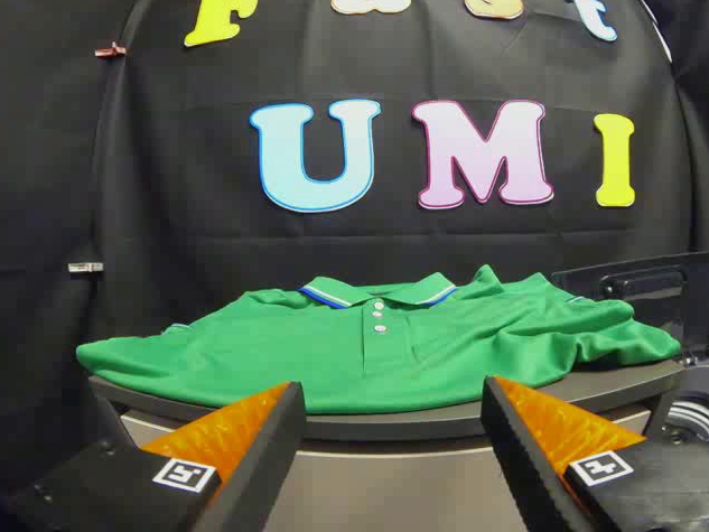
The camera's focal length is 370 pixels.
Operator: Of the two, the spot at pixel (155,127) and the spot at pixel (469,297), which is closest to the camera?
Robot: spot at pixel (469,297)
Operator: camera to the spot at pixel (454,276) distance pls
Answer in inches. Number only.
Robot: 35.6
Operator: i need the depth for the spot at pixel (249,151)
Answer in inches. Number only.
Robot: 33.4
Operator: From where this photo was taken, how far away is the spot at pixel (352,92), in inches? Number only.
Robot: 32.5
Operator: Is distance camera to the spot at pixel (541,133) smaller than 18 inches?
Robot: No
Operator: Taking 20 inches as the threshold, is the spot at pixel (287,138) beyond it from the camera?
Robot: Yes
